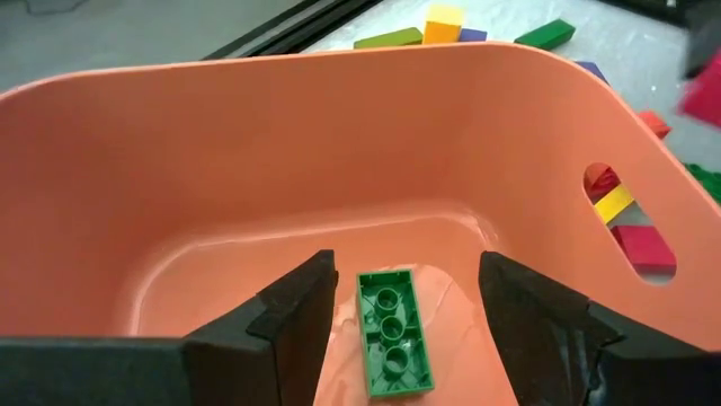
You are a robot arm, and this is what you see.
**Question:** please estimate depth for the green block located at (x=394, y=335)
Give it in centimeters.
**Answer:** 19.5 cm or so.

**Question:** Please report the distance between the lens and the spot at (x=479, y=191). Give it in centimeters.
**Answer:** Looks like 24.7 cm.

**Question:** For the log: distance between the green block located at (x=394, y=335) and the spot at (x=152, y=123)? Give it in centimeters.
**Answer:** The distance is about 16.4 cm.

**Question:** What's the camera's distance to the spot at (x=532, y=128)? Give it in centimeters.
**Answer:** That's 19.9 cm.

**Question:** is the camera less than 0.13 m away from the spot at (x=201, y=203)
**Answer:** No.

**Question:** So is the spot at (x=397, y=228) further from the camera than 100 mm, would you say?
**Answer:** Yes.

